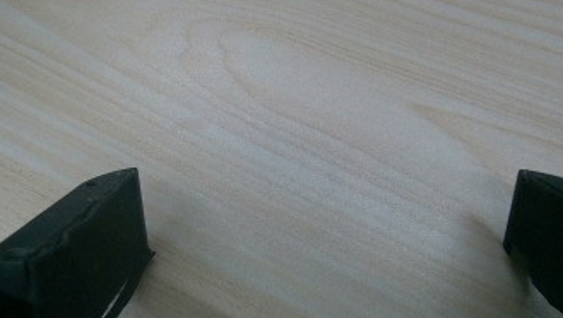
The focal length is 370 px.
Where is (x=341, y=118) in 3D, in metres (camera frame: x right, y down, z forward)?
(0.018, -0.012, 0.110)

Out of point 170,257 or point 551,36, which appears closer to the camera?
point 170,257

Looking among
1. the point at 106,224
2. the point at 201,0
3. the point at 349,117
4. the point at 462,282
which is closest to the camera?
the point at 106,224

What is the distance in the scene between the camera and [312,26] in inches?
5.02

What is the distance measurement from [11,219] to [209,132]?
2.26 inches

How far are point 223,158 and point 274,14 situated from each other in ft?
0.192

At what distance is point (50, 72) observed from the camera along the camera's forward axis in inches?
4.88

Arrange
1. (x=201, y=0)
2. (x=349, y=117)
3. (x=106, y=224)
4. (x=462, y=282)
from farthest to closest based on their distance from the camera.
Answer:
(x=201, y=0)
(x=349, y=117)
(x=462, y=282)
(x=106, y=224)

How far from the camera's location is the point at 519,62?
0.393ft

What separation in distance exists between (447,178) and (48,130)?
0.386 feet

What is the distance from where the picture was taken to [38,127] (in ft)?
0.373

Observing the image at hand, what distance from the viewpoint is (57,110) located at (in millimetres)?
117

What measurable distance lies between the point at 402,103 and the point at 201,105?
6.2cm

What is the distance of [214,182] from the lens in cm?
10.3

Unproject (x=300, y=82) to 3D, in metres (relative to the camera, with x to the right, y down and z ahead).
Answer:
(0.006, -0.024, 0.116)

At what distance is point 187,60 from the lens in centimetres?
12.4

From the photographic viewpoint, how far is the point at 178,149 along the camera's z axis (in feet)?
0.355

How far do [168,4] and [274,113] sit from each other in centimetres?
6.4

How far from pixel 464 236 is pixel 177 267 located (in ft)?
0.240

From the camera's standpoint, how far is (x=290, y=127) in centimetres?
10.9

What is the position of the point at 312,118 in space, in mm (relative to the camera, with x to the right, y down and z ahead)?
(9, -12, 110)

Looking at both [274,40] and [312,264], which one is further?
[274,40]

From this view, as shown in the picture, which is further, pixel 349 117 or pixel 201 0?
pixel 201 0
